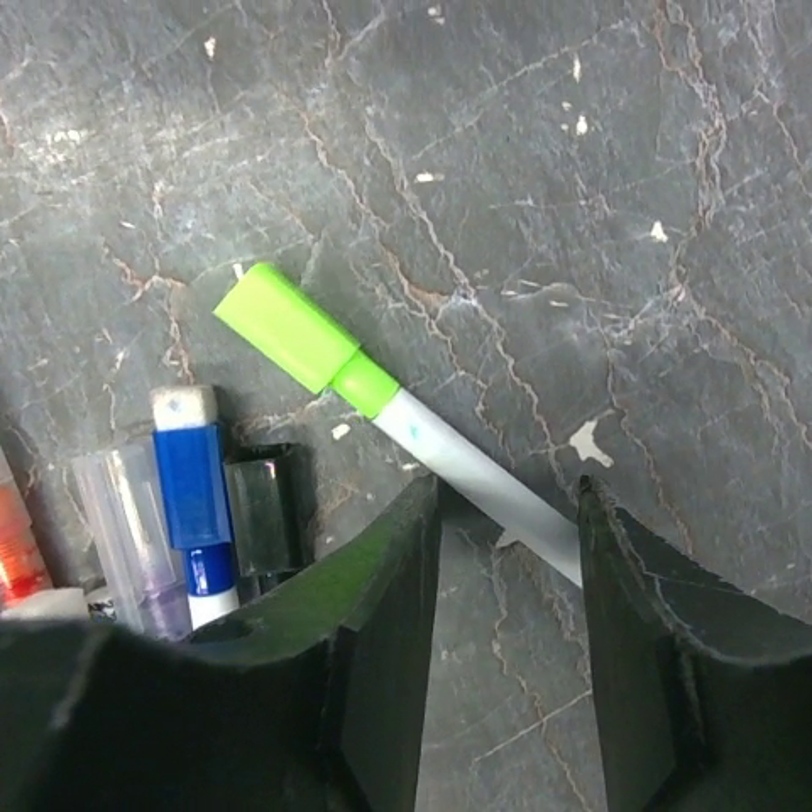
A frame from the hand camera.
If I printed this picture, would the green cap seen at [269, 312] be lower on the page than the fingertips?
No.
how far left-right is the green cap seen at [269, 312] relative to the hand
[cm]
Roughly 4.4 cm to the left for the green cap seen at [269, 312].
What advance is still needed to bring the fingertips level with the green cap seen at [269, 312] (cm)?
1.8 cm more.
